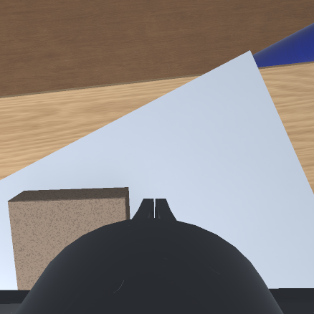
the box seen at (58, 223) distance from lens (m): 0.25
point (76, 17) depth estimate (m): 1.10
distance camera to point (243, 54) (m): 0.26
